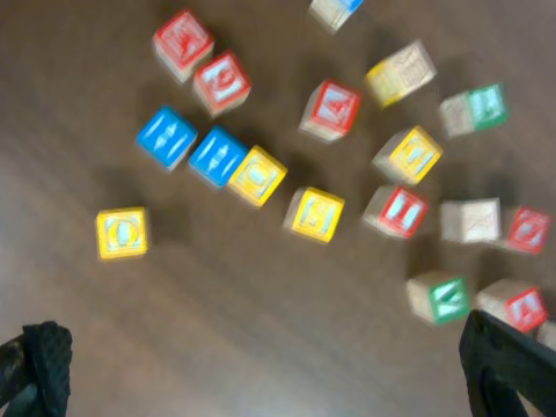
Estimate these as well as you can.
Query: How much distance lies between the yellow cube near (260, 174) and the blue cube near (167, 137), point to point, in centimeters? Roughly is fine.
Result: 7 centimeters
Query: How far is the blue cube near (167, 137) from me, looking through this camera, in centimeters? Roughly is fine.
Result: 26 centimeters
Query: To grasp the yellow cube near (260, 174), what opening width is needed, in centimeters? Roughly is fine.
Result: 3 centimeters
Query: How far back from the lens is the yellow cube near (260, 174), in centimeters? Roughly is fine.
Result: 27 centimeters
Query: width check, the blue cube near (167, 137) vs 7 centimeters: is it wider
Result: No
